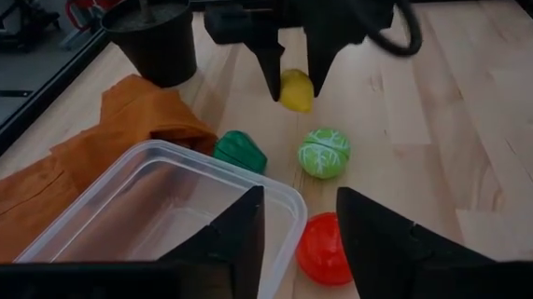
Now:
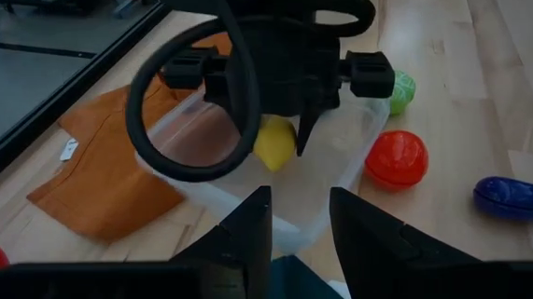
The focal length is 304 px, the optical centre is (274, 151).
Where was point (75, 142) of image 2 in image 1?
out of view
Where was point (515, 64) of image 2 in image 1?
[456, 98]
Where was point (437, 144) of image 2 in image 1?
hidden
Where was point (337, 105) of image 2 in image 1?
hidden
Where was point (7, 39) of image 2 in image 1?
out of view
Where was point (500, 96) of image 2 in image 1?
[444, 139]
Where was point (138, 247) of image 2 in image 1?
out of view
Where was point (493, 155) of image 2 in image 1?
[441, 218]
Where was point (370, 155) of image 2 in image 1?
[298, 248]
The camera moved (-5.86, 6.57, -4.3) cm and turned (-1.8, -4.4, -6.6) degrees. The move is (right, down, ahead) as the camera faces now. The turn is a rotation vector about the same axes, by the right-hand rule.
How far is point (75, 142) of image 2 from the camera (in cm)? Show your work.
Same point in image 1: out of view, so can't triangulate
Depth ≈ 35.7 cm
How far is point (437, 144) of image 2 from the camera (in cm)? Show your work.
Same point in image 1: hidden, so can't triangulate
Depth ≈ 31.4 cm
